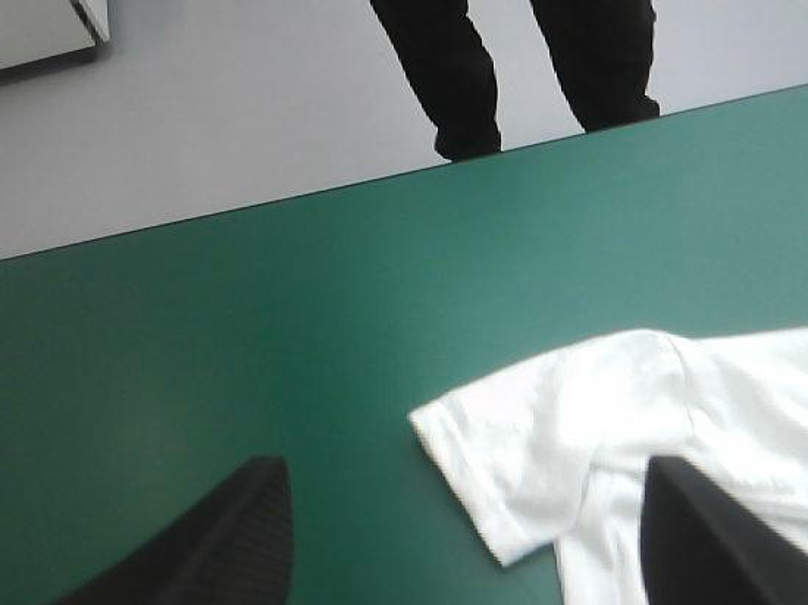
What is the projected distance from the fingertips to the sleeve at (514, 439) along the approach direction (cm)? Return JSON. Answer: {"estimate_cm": 25}
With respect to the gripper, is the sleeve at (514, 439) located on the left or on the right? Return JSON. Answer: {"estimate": "right"}
